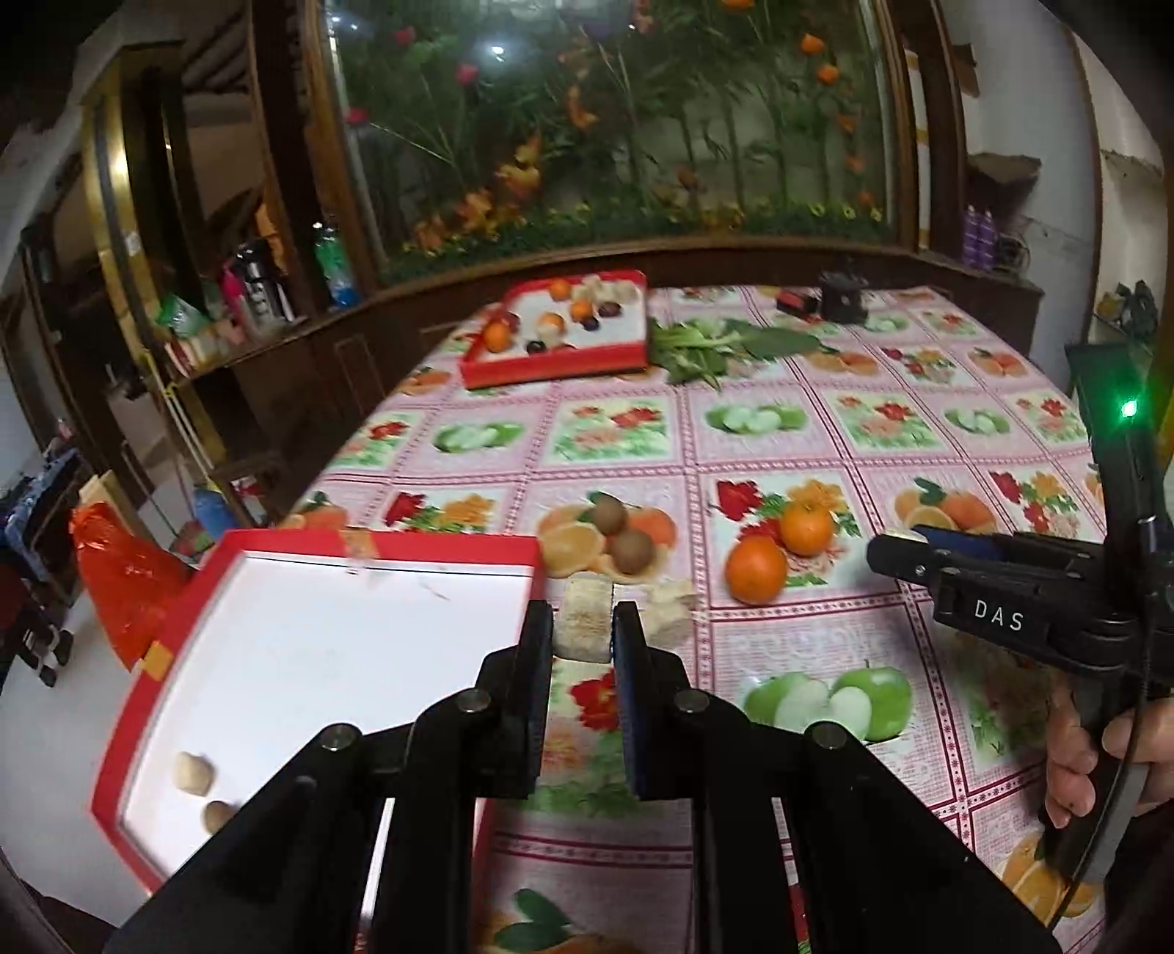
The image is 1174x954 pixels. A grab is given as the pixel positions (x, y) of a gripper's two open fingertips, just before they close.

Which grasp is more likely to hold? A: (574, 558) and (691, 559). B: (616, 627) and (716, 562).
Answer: A

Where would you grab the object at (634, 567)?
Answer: [[582, 586], [679, 530]]

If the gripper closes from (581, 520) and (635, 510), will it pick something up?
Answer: Yes

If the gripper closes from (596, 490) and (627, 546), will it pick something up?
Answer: No

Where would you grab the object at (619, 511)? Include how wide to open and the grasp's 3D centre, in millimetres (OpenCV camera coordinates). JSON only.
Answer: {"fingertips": [[574, 520], [646, 516]], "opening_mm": 45, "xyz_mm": [17, 13, 278]}

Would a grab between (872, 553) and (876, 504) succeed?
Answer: No

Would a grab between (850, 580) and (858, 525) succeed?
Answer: No

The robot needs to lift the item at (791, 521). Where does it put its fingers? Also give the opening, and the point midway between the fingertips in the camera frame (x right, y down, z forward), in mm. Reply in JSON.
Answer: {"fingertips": [[765, 520], [845, 553]], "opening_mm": 54, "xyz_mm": [130, 23, 242]}

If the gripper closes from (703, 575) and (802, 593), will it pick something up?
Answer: Yes

